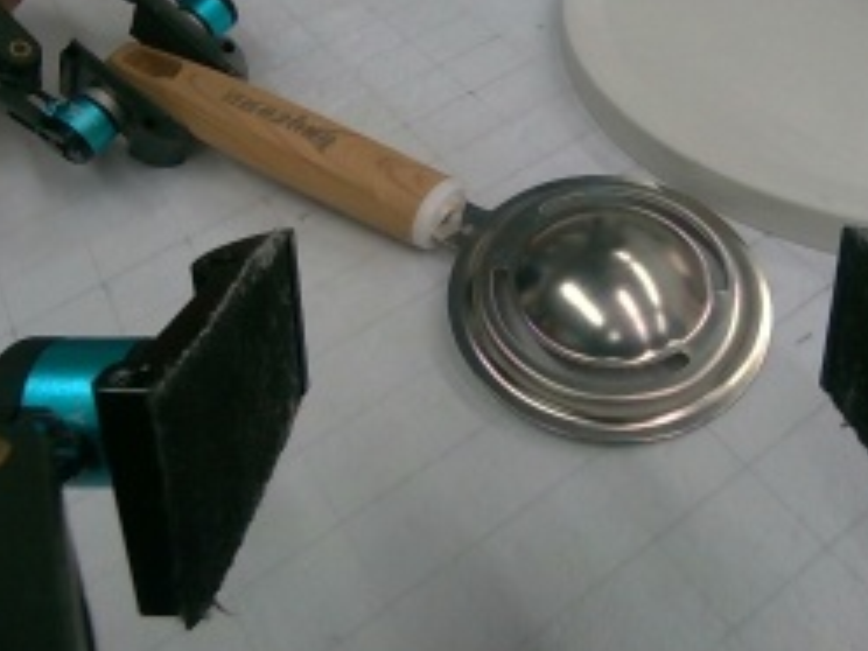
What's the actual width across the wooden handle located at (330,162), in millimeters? Best guess: 20 mm.
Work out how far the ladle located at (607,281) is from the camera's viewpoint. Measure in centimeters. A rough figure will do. Close to 17 cm.
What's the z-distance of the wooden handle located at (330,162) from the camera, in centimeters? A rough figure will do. Somewhere near 20 cm.
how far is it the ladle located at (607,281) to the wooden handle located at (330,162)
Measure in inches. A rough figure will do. Roughly 3 in.
